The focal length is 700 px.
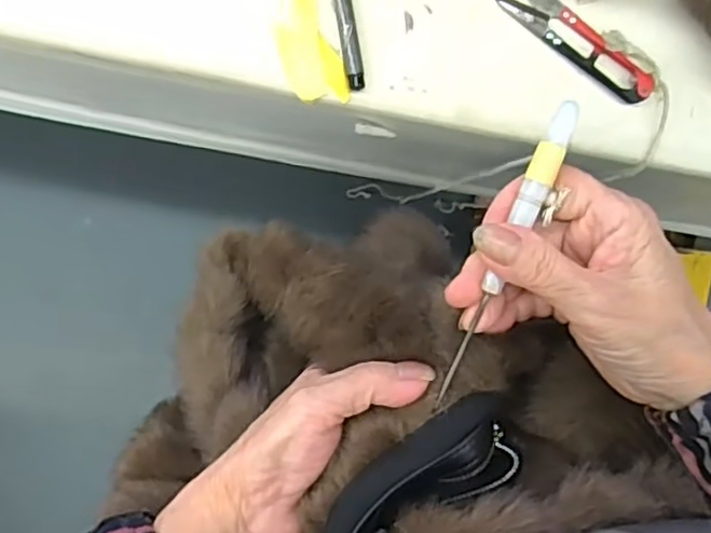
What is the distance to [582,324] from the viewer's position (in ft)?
0.878

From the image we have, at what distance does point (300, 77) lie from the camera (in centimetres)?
40.1

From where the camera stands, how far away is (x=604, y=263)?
0.910 feet

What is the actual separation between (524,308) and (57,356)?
120.0cm

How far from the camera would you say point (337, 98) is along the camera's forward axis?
0.403 metres

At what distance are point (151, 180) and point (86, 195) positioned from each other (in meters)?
0.116

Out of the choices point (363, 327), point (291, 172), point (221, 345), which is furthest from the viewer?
point (291, 172)

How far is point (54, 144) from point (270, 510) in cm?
104.8

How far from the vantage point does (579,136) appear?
41.9cm

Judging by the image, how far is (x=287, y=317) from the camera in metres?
0.346

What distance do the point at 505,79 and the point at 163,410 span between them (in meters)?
0.276

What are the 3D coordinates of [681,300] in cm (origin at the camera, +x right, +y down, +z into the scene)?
(12.5, 1.3, 26.5)

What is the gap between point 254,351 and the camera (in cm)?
39.2

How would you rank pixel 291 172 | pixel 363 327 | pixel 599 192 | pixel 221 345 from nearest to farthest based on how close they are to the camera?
pixel 599 192 < pixel 363 327 < pixel 221 345 < pixel 291 172

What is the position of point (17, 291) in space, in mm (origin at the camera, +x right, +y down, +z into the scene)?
(-616, 46, 1289)

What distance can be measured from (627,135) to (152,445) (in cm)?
32.3

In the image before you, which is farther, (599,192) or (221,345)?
(221,345)

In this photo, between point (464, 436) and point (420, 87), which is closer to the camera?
point (464, 436)

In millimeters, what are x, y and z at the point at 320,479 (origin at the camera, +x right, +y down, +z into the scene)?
(-14, 90, 294)

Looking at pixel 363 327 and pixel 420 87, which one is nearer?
pixel 363 327

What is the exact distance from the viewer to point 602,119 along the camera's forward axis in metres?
0.413

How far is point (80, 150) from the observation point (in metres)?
1.183

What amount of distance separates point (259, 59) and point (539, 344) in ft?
0.741
